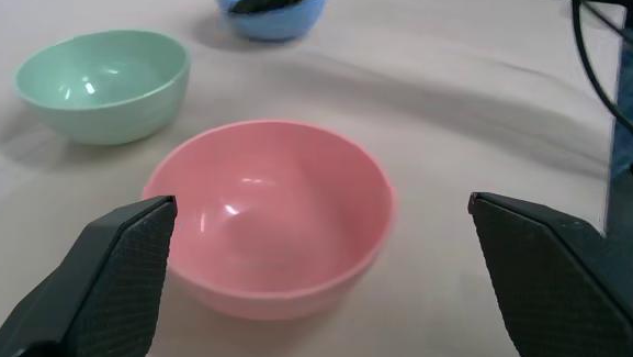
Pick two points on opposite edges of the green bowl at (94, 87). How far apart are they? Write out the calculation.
Physical span ~ 12.3 cm
Edge pixels: (17, 87), (185, 87)
Apparent span = 185 - 17 = 168 px
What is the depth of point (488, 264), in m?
0.094
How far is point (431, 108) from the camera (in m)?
0.384
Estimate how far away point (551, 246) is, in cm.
7.2
